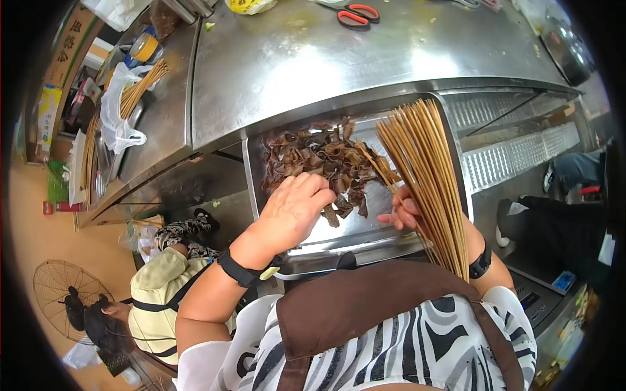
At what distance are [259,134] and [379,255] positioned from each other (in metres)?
0.33

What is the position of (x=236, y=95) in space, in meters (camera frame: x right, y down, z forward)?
(-0.138, -0.166, 0.308)

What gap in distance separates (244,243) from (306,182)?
12.3 cm

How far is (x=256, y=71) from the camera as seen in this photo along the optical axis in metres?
0.30

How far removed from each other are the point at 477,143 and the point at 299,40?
1.15m

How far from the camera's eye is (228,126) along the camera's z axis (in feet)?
1.00

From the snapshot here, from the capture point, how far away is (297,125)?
36.9cm

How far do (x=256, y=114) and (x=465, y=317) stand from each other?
39.9 cm

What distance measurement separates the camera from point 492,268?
20.9 cm

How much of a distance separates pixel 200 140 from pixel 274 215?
8.12 inches

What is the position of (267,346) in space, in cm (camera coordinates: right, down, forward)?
(-5.0, 16.6, 16.0)

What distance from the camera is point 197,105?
0.33 metres

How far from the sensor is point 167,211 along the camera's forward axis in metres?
1.18

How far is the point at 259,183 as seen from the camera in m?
0.36

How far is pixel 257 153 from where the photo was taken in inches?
14.59

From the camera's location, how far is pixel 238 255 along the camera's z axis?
0.832 ft

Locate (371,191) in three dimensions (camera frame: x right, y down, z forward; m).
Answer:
(0.102, 0.003, 0.355)
